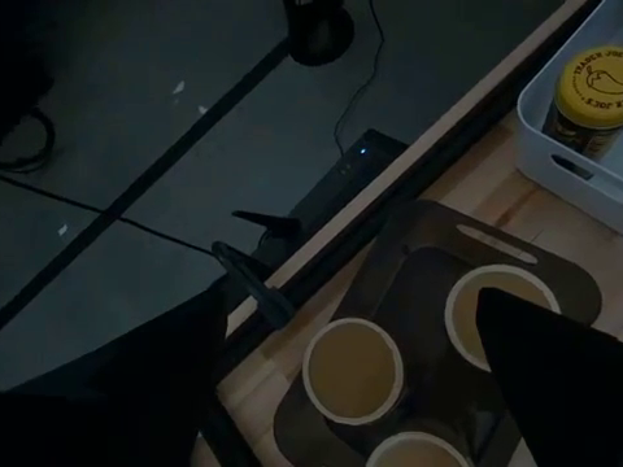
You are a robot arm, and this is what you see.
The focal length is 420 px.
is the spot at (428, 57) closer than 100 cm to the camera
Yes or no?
no
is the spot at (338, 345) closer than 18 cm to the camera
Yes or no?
no
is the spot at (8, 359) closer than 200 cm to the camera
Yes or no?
yes
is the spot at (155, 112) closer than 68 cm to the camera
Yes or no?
no
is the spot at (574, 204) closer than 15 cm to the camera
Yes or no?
no
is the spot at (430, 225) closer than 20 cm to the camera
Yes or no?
no
